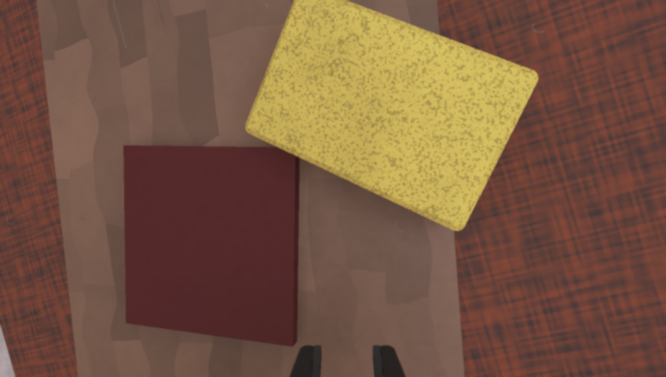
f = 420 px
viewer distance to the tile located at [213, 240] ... 8 inches
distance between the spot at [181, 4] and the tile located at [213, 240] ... 5 inches
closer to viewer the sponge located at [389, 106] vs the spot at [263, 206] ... the sponge located at [389, 106]
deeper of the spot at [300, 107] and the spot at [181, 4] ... the spot at [181, 4]
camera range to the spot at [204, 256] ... 8 inches
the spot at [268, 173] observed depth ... 8 inches
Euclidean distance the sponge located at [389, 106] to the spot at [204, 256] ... 5 inches
